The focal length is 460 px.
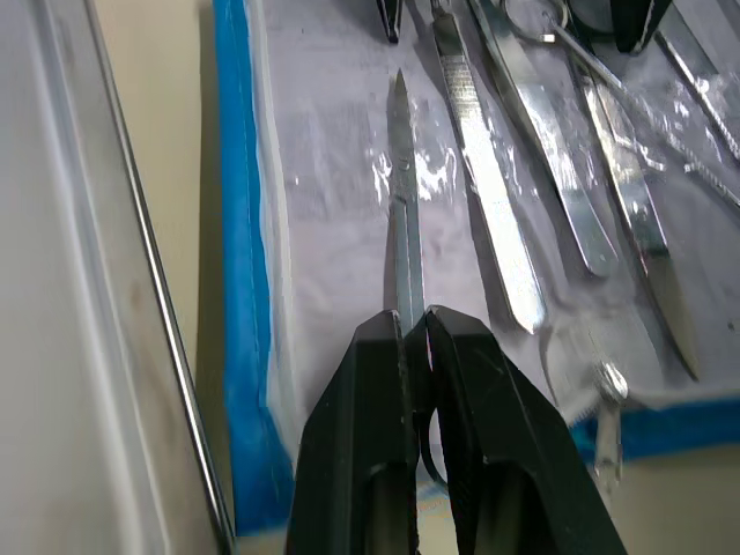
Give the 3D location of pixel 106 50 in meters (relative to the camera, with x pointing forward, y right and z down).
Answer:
(0.157, -0.094, -0.079)

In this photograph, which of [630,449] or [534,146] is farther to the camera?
[534,146]

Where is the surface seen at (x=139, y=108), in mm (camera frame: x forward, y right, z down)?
(149, -77, -56)

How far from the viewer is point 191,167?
13.9 cm

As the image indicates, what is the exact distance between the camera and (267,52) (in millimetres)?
147

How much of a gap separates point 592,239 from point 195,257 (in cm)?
11.2

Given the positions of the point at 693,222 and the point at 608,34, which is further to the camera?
the point at 608,34

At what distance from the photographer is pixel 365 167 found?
13.4cm

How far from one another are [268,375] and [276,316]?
0.053 feet

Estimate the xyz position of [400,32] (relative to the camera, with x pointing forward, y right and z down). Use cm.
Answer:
(15.1, 0.9, -8.1)

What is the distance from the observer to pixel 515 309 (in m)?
0.118

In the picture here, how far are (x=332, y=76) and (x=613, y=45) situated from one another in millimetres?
93

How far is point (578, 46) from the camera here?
14.8 cm

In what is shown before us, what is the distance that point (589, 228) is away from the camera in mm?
127

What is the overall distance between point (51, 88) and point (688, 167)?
0.202 meters

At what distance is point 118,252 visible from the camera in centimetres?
12.6

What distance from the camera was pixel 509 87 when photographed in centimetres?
14.3

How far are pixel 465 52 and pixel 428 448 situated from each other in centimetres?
12.4

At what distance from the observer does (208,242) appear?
130 millimetres

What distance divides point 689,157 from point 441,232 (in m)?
0.079
